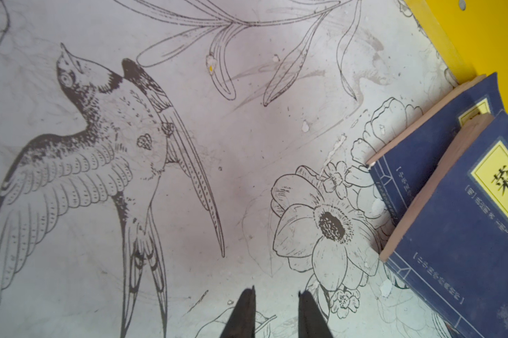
Question: If a grasp were aimed at the exact centre of this view, on which side of the gripper would the navy book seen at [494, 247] be, left or right?
A: left B: right
Answer: B

Question: Which half of a mirrored copy of this photo contains the navy book, left or right?
A: left B: right
Answer: A

